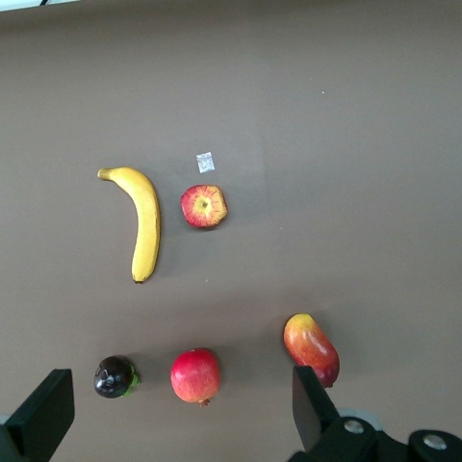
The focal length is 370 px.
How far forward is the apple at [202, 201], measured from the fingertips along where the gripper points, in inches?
15.2 inches.
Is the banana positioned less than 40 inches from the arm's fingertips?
Yes.
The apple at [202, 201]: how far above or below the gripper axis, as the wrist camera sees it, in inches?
3.0 inches up.
